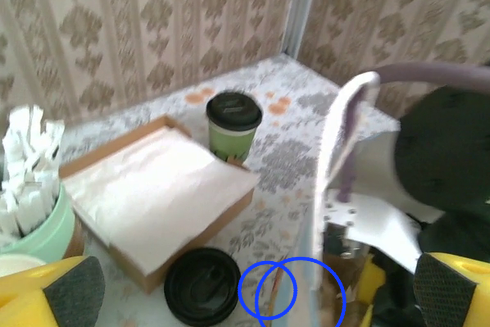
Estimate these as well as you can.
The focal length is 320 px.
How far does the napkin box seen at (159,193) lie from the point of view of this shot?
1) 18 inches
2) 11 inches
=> 1) 18 inches
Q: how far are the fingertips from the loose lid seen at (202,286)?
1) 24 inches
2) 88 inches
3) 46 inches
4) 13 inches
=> 4) 13 inches
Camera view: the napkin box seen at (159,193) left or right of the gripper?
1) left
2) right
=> 1) left
